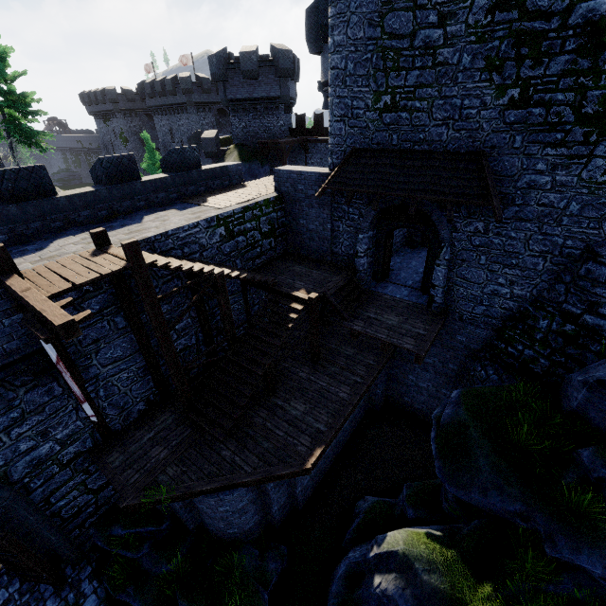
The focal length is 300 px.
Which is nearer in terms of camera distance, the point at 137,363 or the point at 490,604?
the point at 490,604

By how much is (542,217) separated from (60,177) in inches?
3801

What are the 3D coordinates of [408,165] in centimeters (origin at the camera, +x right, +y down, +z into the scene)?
(348, -455, 1000)

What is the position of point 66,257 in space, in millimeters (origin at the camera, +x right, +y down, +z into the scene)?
(-6110, -1188, 7836)

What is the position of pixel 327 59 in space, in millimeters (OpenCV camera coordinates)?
(1221, -12334, 15328)

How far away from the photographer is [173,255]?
10242 millimetres

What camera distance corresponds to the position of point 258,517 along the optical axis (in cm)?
1043

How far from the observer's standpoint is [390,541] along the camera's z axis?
845 cm

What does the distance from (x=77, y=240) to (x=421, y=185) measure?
11043 mm

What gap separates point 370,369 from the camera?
1244 centimetres

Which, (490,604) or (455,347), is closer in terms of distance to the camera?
(490,604)

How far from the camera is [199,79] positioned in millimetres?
39750

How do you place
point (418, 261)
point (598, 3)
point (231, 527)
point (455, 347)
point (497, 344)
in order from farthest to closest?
point (418, 261)
point (455, 347)
point (497, 344)
point (231, 527)
point (598, 3)

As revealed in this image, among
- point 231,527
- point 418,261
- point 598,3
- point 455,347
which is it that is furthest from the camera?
point 418,261

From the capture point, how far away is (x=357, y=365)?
12695 millimetres

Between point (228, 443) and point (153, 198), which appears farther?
point (153, 198)

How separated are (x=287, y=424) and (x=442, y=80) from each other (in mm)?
11634

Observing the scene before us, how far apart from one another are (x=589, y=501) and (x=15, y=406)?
46.4ft

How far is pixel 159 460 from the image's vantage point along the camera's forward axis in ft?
31.1

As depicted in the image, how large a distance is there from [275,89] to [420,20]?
21.0 m

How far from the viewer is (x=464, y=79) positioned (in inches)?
331

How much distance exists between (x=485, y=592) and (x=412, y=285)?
9.95m

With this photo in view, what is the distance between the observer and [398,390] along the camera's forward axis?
15.1 meters
